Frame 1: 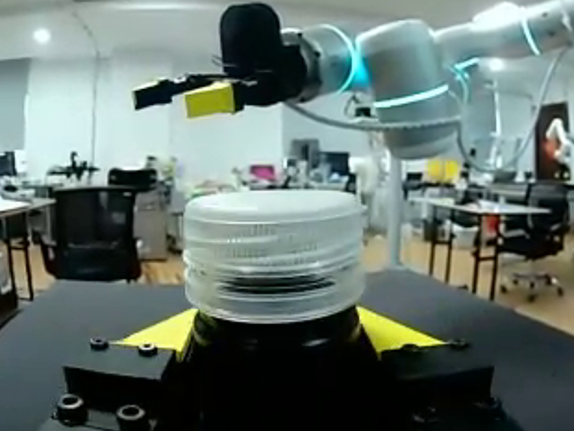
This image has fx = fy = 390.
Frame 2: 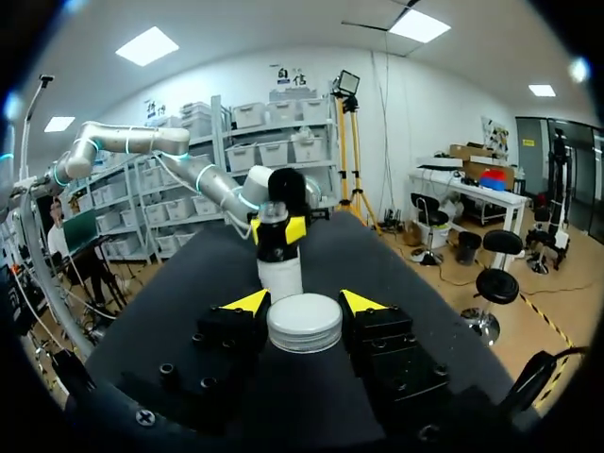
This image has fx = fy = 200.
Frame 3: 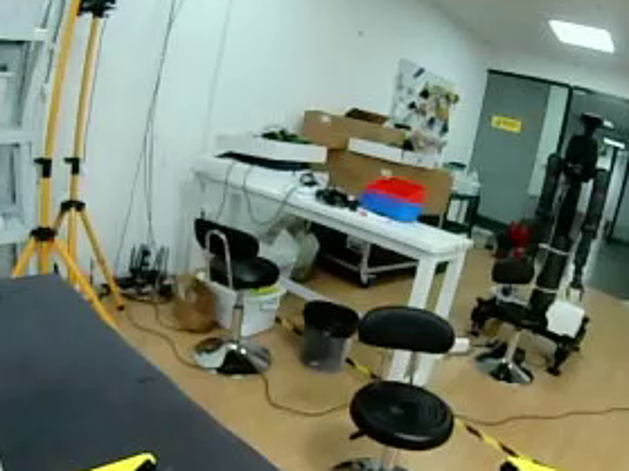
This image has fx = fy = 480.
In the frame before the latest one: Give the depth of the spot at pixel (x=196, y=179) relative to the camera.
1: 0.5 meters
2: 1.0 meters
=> 1
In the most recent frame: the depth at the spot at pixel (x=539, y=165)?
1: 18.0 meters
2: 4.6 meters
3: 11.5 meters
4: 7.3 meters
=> 2
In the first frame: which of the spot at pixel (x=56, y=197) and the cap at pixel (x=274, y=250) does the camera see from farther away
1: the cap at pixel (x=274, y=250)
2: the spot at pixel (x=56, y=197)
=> 2
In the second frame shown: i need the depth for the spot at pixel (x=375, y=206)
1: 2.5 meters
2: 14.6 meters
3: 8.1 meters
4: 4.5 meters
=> 1
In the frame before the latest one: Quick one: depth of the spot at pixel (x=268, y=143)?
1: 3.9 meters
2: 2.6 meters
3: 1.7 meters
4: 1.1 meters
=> 3
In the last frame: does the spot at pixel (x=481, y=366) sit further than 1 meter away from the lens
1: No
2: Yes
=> 2
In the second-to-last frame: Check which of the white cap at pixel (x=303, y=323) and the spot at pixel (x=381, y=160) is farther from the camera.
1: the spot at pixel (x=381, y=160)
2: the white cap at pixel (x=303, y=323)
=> 1
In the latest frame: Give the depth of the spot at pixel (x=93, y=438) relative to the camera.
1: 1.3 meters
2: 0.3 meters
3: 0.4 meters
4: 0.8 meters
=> 3
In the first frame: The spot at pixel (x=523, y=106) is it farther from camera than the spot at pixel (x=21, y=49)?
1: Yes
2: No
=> 1
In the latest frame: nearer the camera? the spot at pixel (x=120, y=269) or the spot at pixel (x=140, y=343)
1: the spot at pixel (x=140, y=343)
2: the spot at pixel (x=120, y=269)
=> 1
